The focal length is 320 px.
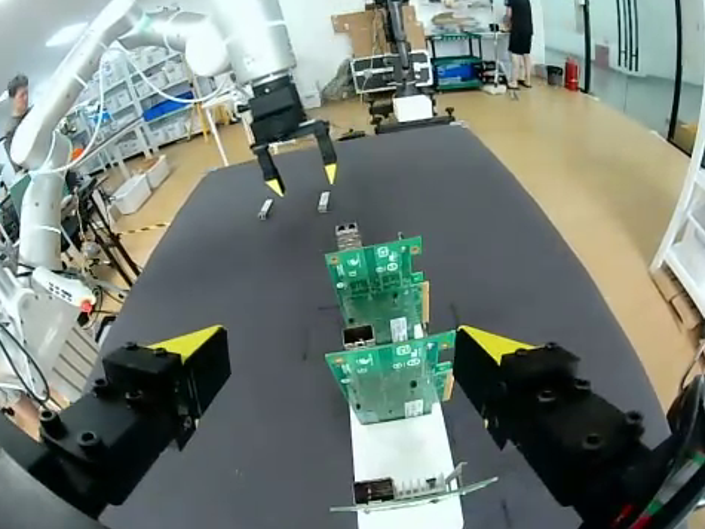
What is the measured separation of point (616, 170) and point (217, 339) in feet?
8.106

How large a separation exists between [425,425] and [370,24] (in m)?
3.577

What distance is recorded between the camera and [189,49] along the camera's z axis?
1.207 feet

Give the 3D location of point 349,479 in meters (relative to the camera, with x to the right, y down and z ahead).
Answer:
(-0.003, 0.182, 0.218)

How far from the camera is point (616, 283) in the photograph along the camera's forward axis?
3.371ft

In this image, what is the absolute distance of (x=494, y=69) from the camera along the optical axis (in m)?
2.966

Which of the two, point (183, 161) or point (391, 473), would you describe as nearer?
point (391, 473)

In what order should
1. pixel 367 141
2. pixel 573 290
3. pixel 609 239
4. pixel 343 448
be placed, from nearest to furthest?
pixel 343 448 < pixel 573 290 < pixel 367 141 < pixel 609 239

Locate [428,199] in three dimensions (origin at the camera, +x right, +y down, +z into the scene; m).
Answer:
(0.120, -0.101, 0.481)

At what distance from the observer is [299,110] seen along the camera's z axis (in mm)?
405

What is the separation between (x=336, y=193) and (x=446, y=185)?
0.632 feet

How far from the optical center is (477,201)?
452mm

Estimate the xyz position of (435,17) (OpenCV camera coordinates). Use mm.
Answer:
(1031, -2959, 2829)

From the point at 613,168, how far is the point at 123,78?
5.459 metres

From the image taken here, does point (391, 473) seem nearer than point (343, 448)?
Yes

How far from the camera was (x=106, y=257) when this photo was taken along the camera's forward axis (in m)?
1.973

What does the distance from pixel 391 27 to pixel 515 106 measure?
1.655 meters

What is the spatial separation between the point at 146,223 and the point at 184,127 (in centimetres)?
206.7

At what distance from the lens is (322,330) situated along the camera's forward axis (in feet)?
1.123

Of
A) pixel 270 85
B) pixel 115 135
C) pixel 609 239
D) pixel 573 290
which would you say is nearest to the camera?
pixel 573 290

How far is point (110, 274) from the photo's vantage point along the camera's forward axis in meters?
1.814

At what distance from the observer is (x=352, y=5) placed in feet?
8.821

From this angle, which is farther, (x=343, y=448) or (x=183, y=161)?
(x=183, y=161)
